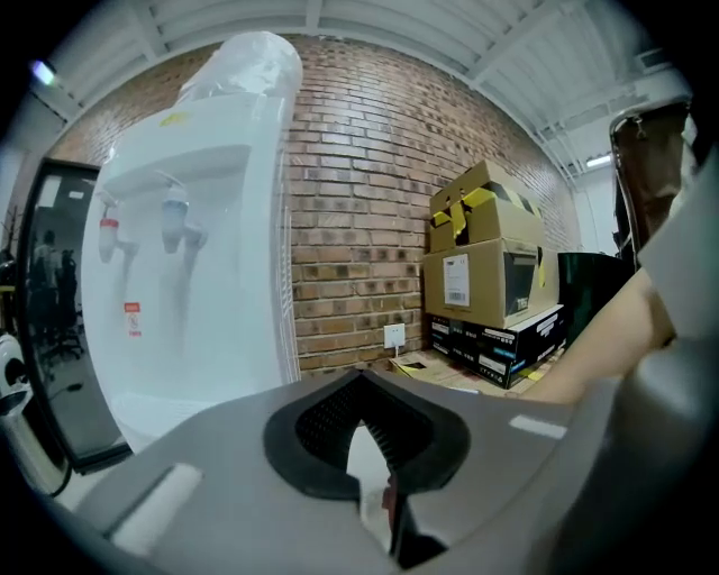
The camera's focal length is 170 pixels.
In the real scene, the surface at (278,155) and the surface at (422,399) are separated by 256 mm, point to point.
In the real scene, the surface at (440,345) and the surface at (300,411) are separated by 668 mm, point to point.
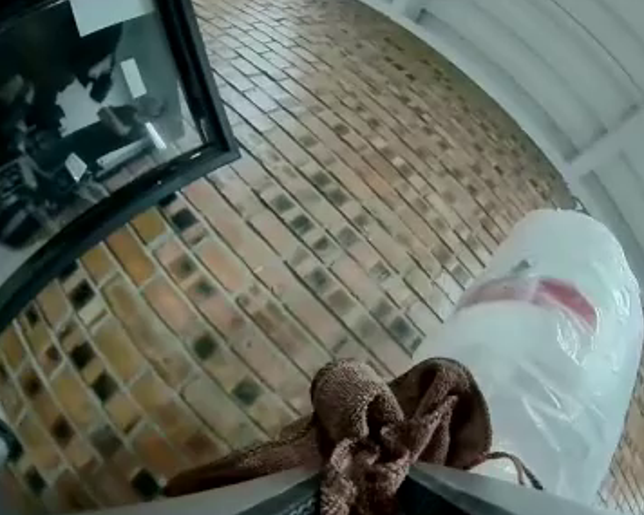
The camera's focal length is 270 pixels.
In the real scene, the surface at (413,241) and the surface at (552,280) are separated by 420 mm, point to point.
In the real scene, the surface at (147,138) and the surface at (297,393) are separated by 472 mm, point to point.
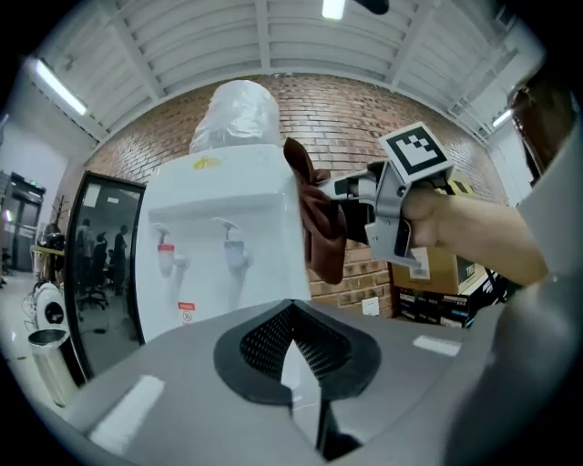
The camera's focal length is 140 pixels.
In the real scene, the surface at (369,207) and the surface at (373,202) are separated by 11 mm, point to point.
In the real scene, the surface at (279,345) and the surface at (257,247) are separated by 147 mm, point to point.
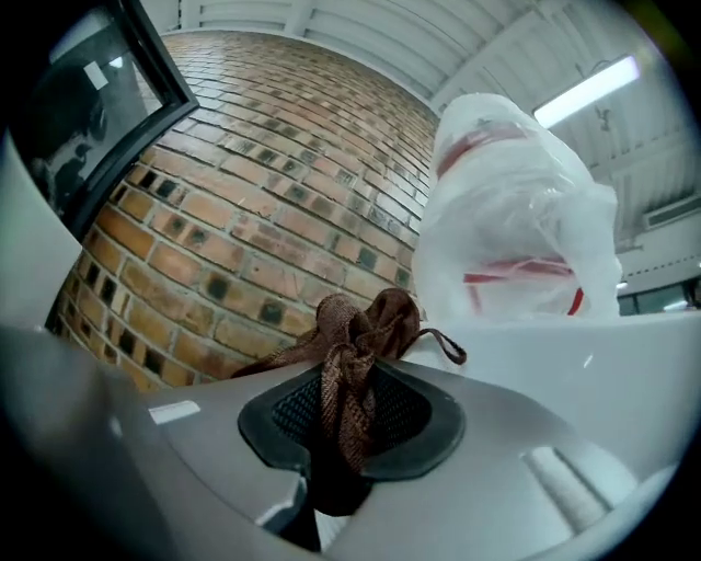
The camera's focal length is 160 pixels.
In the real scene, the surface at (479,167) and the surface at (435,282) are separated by 135 mm, point to point.
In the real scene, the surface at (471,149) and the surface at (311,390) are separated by 288 mm, point to point.
